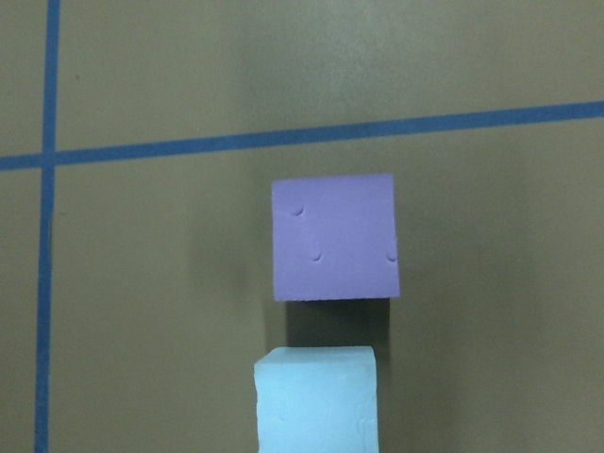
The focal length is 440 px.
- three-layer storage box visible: false
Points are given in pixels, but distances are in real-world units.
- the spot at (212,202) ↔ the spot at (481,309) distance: 7 inches
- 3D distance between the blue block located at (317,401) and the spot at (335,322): 3 inches
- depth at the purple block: 8 inches
